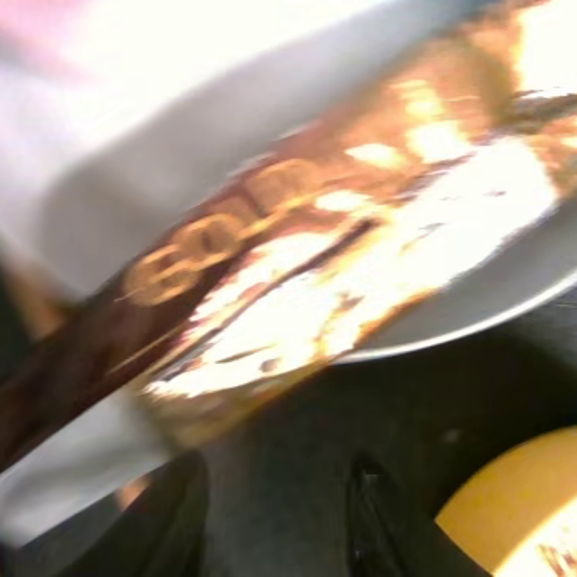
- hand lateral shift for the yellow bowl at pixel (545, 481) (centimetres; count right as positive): 5
